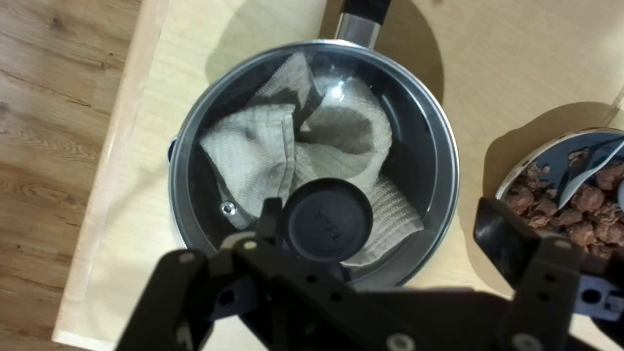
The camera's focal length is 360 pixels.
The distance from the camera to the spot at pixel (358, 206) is 20.8 centimetres.
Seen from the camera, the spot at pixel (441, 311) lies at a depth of 8.9 centimetres.
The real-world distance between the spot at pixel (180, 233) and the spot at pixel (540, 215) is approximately 33.8 centimetres.
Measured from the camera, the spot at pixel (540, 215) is 35.8 centimetres away.
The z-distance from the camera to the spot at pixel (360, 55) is 24.3 centimetres.
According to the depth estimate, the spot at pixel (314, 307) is 8.2 centimetres from the camera.
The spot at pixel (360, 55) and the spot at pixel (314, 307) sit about 19.9 centimetres from each other.
